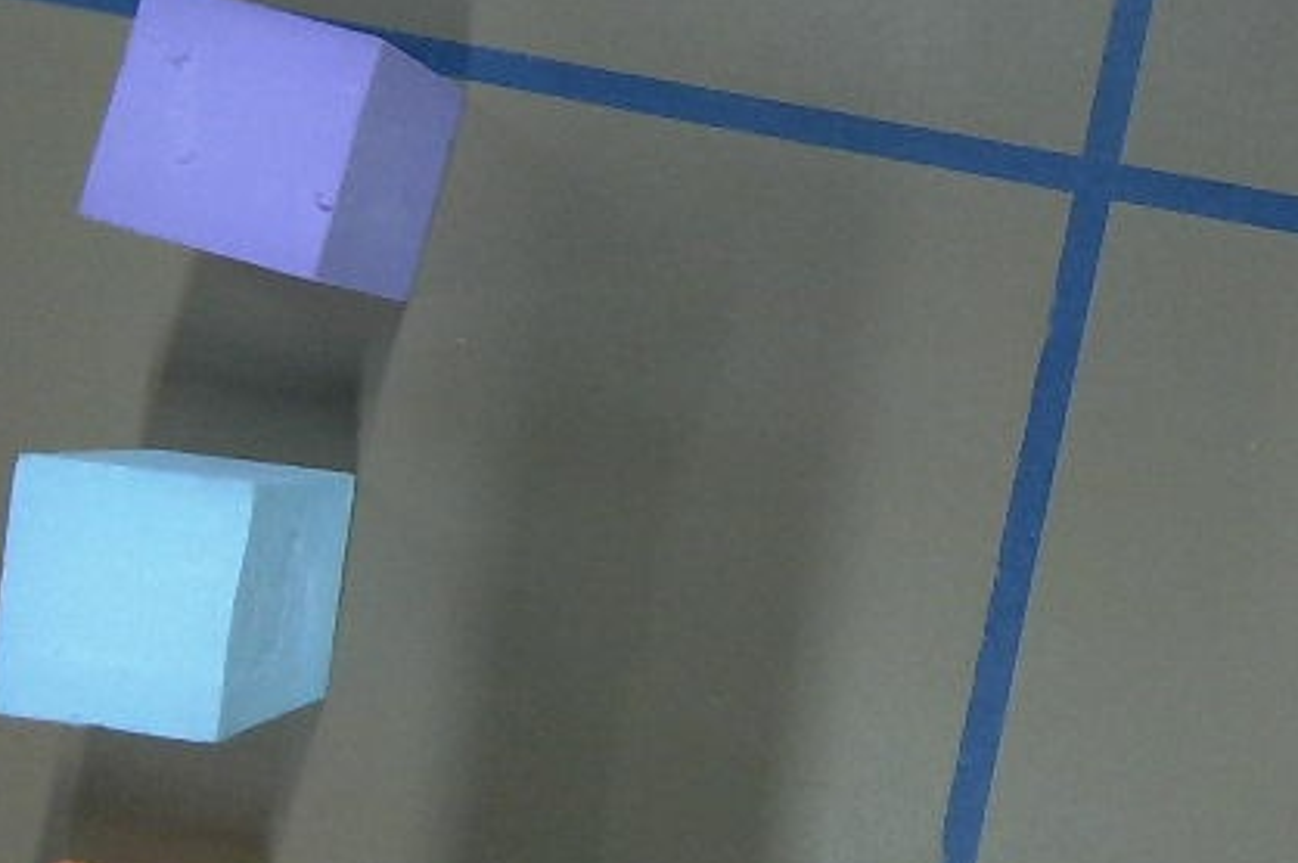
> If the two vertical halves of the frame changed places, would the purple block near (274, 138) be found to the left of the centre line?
No.
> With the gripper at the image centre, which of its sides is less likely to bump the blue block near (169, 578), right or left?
Right.
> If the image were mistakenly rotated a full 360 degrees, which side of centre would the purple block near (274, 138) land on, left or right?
Left.
